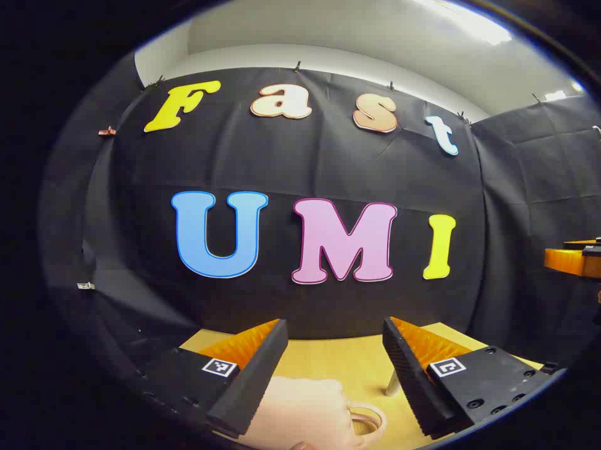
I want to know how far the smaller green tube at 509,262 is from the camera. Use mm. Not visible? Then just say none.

none

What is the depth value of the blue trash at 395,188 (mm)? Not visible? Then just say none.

none

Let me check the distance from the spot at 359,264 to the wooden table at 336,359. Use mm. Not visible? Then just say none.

382 millimeters

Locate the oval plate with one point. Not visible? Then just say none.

none

